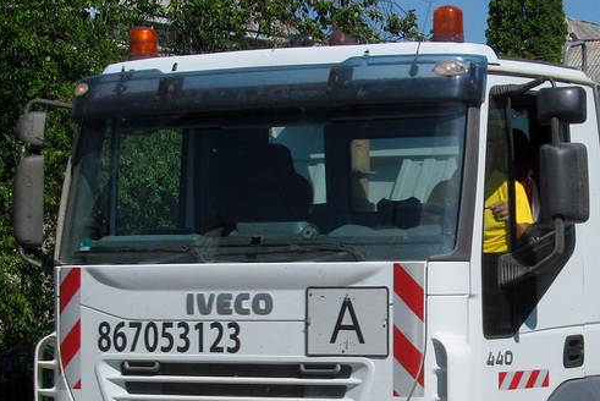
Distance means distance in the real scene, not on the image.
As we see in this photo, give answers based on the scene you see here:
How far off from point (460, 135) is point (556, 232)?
2.01ft

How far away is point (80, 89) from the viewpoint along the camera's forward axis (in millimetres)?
6874

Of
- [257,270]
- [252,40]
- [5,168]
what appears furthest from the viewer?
[252,40]

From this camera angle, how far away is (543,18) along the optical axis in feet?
116

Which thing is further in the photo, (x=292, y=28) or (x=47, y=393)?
(x=292, y=28)

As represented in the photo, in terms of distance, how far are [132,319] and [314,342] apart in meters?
0.93

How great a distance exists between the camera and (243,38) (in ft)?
50.9

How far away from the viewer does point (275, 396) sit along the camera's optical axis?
599 cm

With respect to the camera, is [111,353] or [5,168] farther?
[5,168]

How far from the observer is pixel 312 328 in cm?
589

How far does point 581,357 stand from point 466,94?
154 centimetres

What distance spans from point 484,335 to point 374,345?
0.49m

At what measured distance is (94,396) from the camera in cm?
641

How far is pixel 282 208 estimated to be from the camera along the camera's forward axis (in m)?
6.19

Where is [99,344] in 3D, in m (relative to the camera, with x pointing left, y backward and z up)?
(0.91, -6.42, -0.66)

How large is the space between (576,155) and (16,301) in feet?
21.2

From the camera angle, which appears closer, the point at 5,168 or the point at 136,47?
the point at 136,47

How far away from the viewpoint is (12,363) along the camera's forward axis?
14.7 meters

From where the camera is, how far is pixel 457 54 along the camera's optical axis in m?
6.09

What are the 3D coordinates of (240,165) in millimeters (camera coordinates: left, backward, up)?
(268, -6354, 156)

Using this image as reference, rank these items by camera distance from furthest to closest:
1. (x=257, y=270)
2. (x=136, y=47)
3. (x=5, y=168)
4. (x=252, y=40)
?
(x=252, y=40)
(x=5, y=168)
(x=136, y=47)
(x=257, y=270)

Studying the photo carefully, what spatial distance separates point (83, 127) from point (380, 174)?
64.8 inches

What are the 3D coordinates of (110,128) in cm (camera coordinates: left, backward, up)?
(90, -676, 34)
